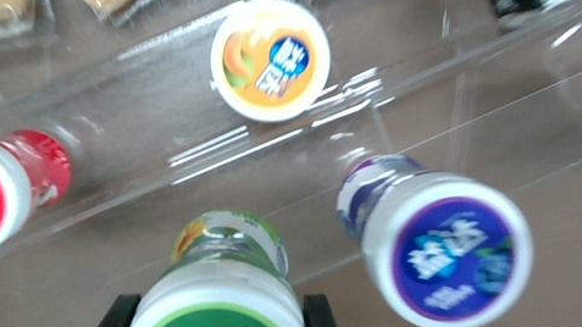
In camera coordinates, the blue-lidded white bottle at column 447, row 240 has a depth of one hundred sixty-one millimetres.
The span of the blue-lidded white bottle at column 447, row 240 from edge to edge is fifty-three millimetres.
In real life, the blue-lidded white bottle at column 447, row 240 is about eighty-eight millimetres long.
